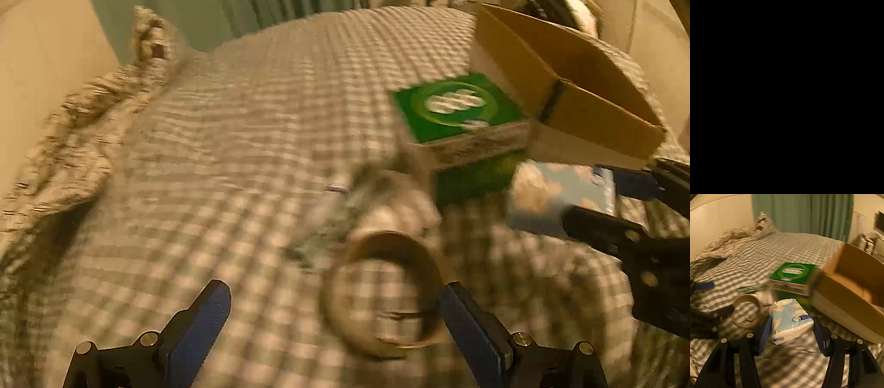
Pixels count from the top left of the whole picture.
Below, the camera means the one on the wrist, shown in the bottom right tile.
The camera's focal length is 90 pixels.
Looking through the camera, the cardboard box at (859, 298) is about 9 cm away.
The z-distance from the camera to the surface at (832, 345) is 6 cm.
The surface at (812, 242) lies at roughly 46 cm from the camera.
The photo places the surface at (838, 343) at a depth of 6 cm.
Compared with the surface at (726, 231), the surface at (845, 239) is farther from the lens by 105 cm.
